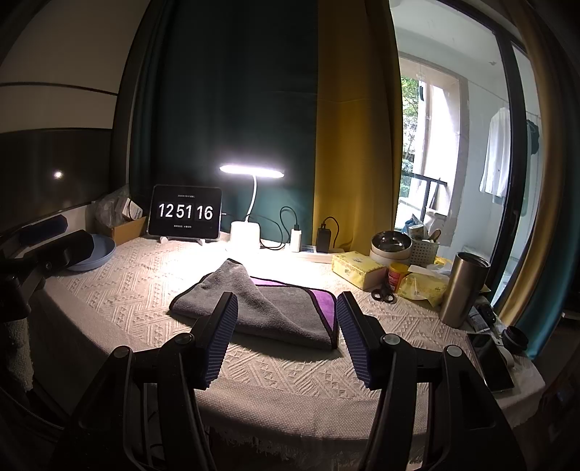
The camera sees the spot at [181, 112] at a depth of 64.0 cm.
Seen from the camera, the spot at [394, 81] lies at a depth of 48.3 cm.
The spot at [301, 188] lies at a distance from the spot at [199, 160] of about 36.9 cm.
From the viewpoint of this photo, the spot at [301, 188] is 68.7 cm away.
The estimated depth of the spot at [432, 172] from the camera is 214.0 cm.
